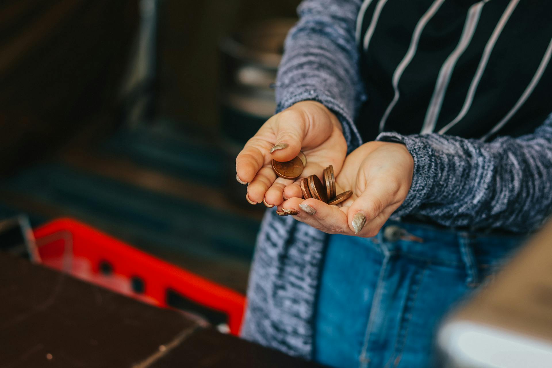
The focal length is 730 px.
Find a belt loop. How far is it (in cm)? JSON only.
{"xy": [469, 260], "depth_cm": 77.9}
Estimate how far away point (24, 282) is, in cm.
81.6
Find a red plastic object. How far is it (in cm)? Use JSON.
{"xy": [128, 265], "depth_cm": 121.2}
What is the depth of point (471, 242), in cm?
77.7
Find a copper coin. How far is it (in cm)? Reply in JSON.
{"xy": [327, 183], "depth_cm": 70.6}
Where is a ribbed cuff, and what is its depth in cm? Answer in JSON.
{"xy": [331, 106], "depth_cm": 74.3}
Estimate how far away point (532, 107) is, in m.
0.777
